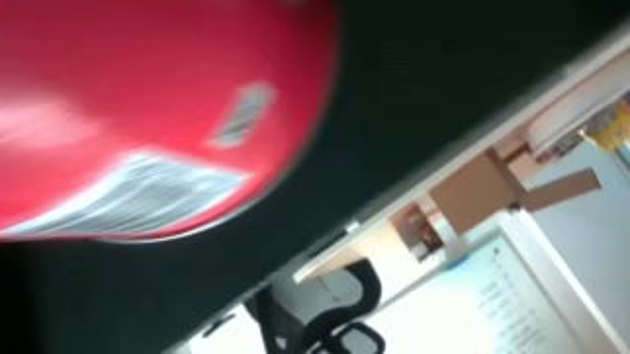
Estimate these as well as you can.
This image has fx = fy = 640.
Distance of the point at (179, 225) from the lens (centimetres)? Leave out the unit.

10.3

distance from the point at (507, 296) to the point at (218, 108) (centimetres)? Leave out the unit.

354.0

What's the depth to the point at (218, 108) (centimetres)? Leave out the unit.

7.7

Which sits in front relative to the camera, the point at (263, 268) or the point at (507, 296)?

point at (263, 268)

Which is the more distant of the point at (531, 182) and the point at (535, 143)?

point at (531, 182)

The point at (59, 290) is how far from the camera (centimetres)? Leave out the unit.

16.6

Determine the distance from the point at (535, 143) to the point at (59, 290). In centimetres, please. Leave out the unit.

116.1

